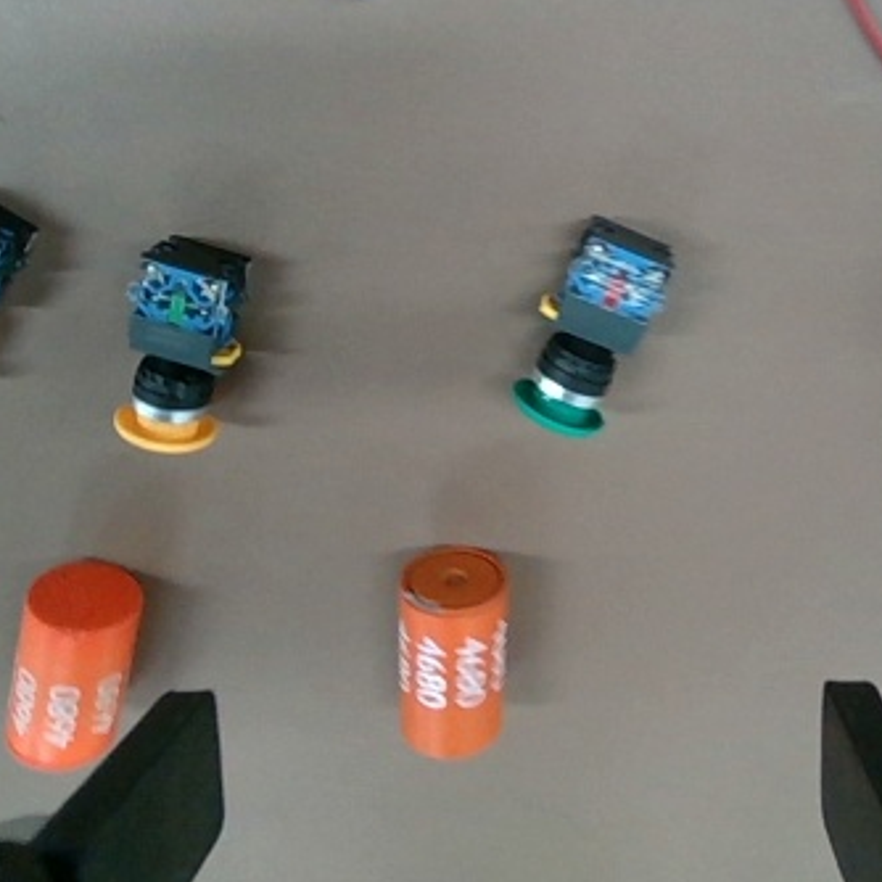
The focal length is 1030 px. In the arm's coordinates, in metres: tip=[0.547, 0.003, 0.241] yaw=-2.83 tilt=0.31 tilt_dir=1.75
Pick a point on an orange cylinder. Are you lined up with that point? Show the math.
Orange cylinder: pixel (83, 613)
Where the gripper would land: (586, 257)
Offset right in the picture ≈ -0.217 m
Offset up in the picture ≈ -0.156 m
Picture right, in the arm's axes = (cos(yaw), sin(yaw)) = (cos(-2.83), sin(-2.83)) = (-0.952, -0.307)
Picture up, in the arm's axes = (-sin(yaw), cos(yaw)) = (0.307, -0.952)
Move = offset right × picture right + offset up × picture up = -0.217 × (-0.952, -0.307) + (-0.156) × (0.307, -0.952) = (0.159, 0.215) m
New position = tip + move = (0.547, 0.003) + (0.159, 0.215) = (0.706, 0.218) m
Distance to move = √(0.159² + 0.215²) = 0.267 m
Lined up (within 0.02 m)? 0.267 ≥ 0.02, so no
